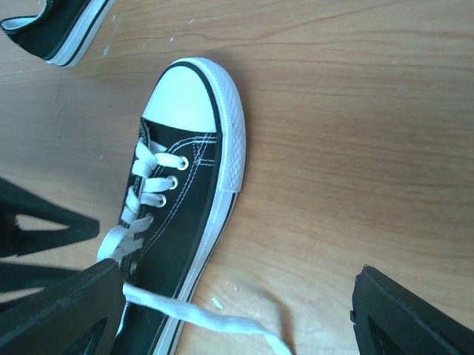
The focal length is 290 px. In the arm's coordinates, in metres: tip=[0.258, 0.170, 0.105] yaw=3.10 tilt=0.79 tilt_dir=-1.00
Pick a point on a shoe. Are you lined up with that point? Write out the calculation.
Shoe: pixel (58, 36)
Going straight down, the gripper lands at: (319, 255)
Error right in the image ≈ -0.270 m
Error up in the image ≈ 0.222 m
Image right, in the arm's axes = (cos(yaw), sin(yaw)) = (cos(3.10), sin(3.10)) = (-0.999, 0.042)
Image up, in the arm's axes = (-sin(yaw), cos(yaw)) = (-0.042, -0.999)
Move = error right × image right + error up × image up = -0.270 × (-0.999, 0.042) + 0.222 × (-0.042, -0.999) = (0.260, -0.233) m
Goal = tip + move = (0.258, 0.170) + (0.260, -0.233) = (0.518, -0.063) m
Distance to move = √(0.260² + (-0.233)²) = 0.349 m
Lined up (within 0.02 m)? 0.349 ≥ 0.02, so no
